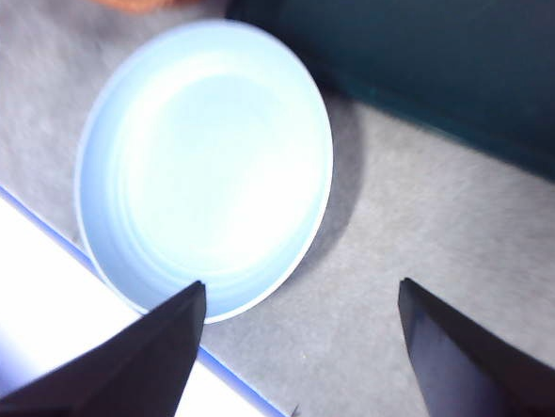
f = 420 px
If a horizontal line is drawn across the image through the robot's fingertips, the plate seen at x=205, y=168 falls above it.
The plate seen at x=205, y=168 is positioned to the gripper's left.
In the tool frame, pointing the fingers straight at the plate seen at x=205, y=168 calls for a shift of 7.0 centimeters left and 2.3 centimeters down.
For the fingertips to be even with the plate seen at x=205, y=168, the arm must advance 18.6 centimeters.
